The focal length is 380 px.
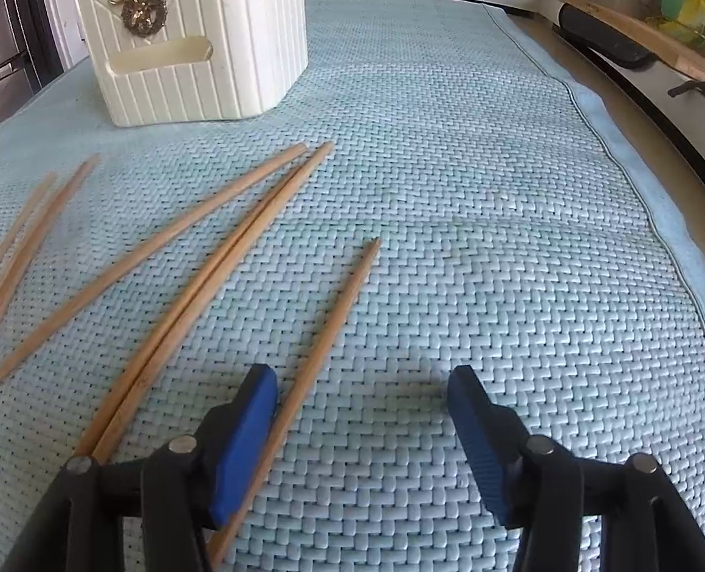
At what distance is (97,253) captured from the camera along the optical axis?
0.537 feet

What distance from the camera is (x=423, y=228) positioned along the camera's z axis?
0.565ft

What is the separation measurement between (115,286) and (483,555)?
0.185m

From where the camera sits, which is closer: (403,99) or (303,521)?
(303,521)

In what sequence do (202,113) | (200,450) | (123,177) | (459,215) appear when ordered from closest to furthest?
(200,450)
(459,215)
(123,177)
(202,113)

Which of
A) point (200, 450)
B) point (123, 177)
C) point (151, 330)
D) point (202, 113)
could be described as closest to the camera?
point (200, 450)

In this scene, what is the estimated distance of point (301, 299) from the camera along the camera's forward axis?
5.88 inches

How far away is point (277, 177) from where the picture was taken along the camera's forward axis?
0.197 metres

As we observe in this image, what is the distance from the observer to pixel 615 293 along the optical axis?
0.477 feet

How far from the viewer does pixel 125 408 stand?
0.115 meters

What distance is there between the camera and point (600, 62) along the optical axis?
1.181 ft

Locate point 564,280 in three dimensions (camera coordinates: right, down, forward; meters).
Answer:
(0.097, -0.002, 0.151)

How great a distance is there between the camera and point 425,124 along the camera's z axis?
0.766 ft

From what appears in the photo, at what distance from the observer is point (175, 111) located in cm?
23.6

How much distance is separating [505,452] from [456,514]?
45 millimetres

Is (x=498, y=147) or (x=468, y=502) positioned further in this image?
(x=498, y=147)

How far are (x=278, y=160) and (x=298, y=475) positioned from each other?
157mm

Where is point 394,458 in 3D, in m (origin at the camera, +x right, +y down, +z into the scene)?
(0.013, 0.056, 0.111)

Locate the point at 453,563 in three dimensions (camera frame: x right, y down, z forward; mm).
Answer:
(30, 85, 88)

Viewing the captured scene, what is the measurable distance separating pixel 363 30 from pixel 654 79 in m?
0.349

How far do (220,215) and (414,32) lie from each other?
1.230 feet

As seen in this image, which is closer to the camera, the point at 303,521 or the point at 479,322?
the point at 303,521

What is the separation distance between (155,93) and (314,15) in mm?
340
